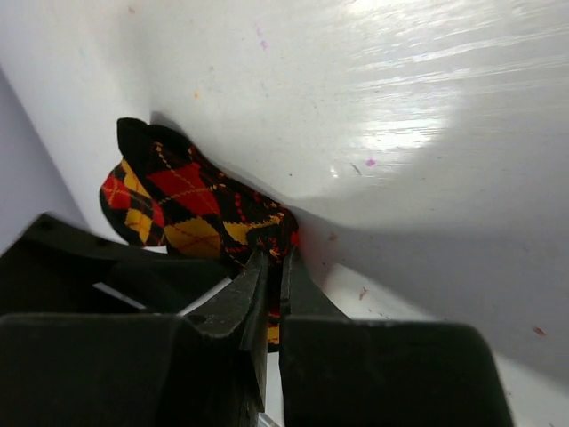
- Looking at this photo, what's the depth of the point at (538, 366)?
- Around 10.1cm.
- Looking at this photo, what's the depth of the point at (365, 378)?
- Around 3.0cm.
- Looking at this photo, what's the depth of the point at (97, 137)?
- Around 32.0cm.
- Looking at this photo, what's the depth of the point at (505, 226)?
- Around 8.9cm.
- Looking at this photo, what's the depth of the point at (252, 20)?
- Around 11.7cm.
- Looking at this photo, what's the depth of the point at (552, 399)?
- Around 10.3cm.
